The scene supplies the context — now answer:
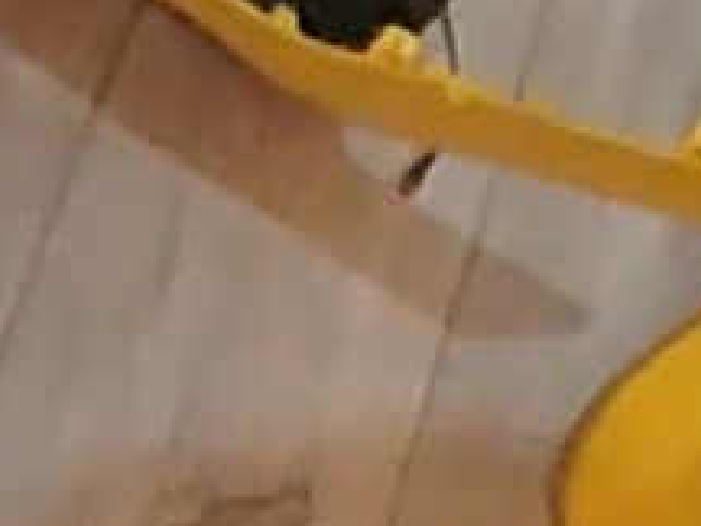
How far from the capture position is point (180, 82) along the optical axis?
1109mm

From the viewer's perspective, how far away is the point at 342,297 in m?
1.084

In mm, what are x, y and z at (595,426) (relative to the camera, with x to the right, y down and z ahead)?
(109, 73, 1025)

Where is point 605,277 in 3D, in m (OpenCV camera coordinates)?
(0.120, 0.007, 1.083)

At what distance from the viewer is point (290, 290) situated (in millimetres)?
1087

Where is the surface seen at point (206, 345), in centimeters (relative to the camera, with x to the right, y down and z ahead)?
(-6.7, 3.8, 107.6)

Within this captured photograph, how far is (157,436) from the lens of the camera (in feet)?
3.490

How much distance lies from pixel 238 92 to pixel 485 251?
13.9 centimetres

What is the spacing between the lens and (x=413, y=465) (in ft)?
3.407

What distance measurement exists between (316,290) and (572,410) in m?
0.138

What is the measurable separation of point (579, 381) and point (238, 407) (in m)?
0.157

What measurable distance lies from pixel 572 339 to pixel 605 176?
17.1 cm

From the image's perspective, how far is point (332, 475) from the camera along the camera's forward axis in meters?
1.044

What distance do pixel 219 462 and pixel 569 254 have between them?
0.628 ft

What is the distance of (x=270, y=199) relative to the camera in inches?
43.83

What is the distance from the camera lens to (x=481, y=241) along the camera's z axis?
1095 millimetres

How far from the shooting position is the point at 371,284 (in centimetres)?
109.7
